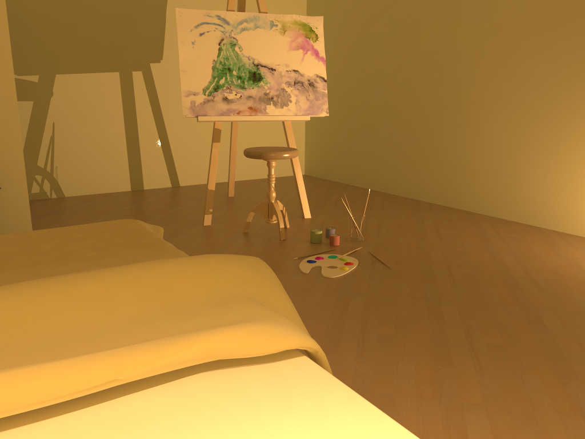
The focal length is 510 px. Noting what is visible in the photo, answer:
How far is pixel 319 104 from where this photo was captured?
3.68 metres

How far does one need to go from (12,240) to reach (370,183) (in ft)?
12.3

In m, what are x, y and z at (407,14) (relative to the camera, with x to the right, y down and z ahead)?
(0.97, -1.74, 4.29)

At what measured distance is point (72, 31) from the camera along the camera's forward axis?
13.9ft

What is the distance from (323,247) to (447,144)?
5.60ft

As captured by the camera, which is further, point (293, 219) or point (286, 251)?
point (293, 219)

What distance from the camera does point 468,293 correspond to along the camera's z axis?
232cm

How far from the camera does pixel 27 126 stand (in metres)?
4.21

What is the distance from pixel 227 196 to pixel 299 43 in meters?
1.53

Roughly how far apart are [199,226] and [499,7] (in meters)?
2.61

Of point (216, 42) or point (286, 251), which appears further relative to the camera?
point (216, 42)

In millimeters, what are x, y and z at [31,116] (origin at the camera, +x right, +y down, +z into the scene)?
(-2170, -851, 4206)

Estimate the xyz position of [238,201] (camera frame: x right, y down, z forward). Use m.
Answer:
(-0.46, -0.15, 4.33)

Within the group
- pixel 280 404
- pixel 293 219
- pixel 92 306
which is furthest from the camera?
pixel 293 219

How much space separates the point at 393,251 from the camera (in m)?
2.94

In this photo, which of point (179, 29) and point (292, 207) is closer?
point (179, 29)

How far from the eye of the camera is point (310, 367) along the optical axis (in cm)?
94

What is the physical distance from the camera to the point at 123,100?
15.0 feet

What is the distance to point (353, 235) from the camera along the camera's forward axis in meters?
3.13

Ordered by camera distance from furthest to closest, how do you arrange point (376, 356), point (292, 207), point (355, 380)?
point (292, 207) → point (376, 356) → point (355, 380)

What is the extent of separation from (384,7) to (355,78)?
0.70 metres

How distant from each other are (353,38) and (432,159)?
1509 millimetres

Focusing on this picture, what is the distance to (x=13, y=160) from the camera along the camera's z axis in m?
2.96
